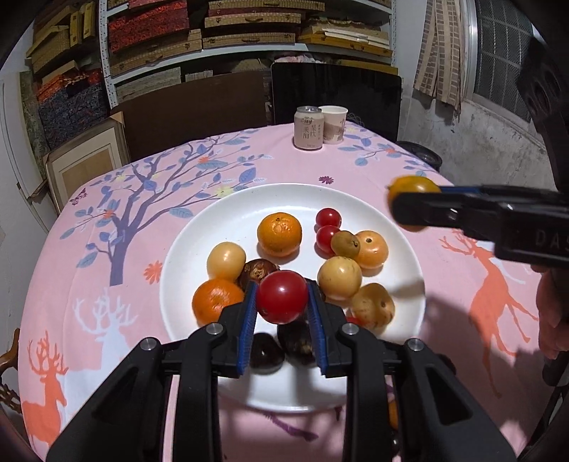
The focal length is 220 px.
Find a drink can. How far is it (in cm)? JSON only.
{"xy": [308, 127], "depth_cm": 41.7}
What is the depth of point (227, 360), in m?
0.07
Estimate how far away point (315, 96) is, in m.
1.09
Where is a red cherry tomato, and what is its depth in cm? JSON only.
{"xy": [282, 301], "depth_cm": 10.3}
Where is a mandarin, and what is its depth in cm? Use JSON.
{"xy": [218, 302], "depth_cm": 15.8}
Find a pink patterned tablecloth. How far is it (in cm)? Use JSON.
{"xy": [462, 302], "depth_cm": 18.5}
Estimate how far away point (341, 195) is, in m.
0.28
